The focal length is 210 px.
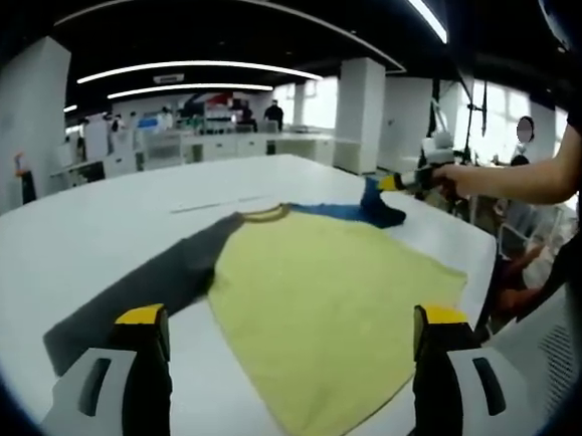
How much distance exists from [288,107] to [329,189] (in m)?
5.990

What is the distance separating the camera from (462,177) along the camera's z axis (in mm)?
294

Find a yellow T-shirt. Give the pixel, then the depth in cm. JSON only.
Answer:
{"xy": [312, 293], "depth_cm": 26.2}

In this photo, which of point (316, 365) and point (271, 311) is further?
point (271, 311)

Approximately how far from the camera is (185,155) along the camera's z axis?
2.124 meters

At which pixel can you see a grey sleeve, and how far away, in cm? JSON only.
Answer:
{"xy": [141, 283], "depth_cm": 24.1}

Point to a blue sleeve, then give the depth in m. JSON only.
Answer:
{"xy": [337, 211], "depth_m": 0.507}

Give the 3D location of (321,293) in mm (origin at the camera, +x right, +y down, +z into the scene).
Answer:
(39, 99, 263)

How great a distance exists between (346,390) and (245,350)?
4.18 inches

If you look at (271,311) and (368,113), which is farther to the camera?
(368,113)

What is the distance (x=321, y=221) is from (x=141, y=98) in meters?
6.468

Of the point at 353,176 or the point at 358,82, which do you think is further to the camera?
the point at 358,82

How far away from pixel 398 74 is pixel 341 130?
2.071 meters

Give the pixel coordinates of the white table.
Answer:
(80, 234)

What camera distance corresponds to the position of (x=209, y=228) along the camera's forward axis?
40.6cm

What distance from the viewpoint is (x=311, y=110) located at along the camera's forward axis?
17.091 ft

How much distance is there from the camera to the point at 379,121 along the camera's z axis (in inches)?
157.42

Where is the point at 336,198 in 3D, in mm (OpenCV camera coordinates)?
(132, -57, 611)

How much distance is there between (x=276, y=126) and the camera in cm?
364.2

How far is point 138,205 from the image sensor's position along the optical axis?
0.498m

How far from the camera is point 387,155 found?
4.497 meters
